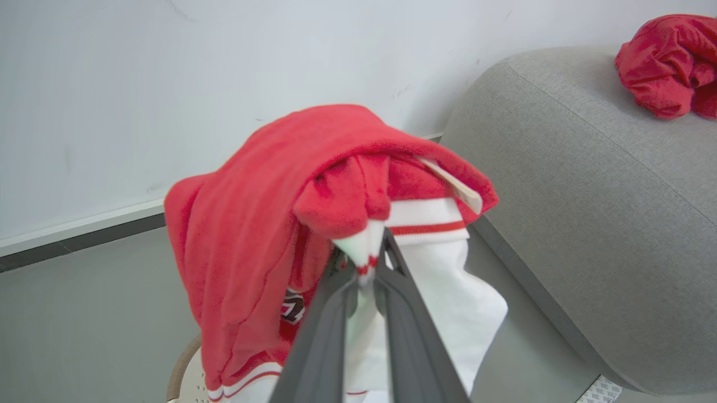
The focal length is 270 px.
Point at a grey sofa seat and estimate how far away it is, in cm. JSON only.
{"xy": [587, 196], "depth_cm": 35.9}
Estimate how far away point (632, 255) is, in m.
0.328
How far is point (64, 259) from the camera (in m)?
0.470
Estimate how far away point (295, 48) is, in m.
0.408
